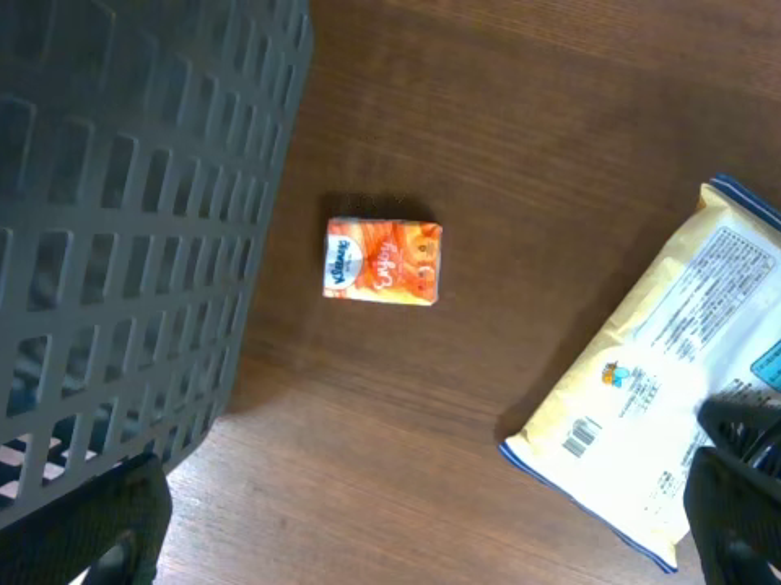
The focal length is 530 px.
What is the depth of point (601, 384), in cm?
33.0
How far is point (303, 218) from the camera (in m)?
0.377
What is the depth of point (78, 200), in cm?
17.5
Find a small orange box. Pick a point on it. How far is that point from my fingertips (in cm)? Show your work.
Where the fingertips would meet: at (425, 480), depth ≈ 9.5 cm
Small orange box: at (381, 252), depth ≈ 34.3 cm
Ahead = object depth - fingertip depth = 34.3 - 9.5 = 24.8 cm
Right of the fingertips ≈ -3.1 cm
Down from the fingertips ≈ -6.0 cm
Distance = √(ahead² + right² + down²) = √(24.8² + (-3.1)² + (-6.0)²) = 25.7 cm
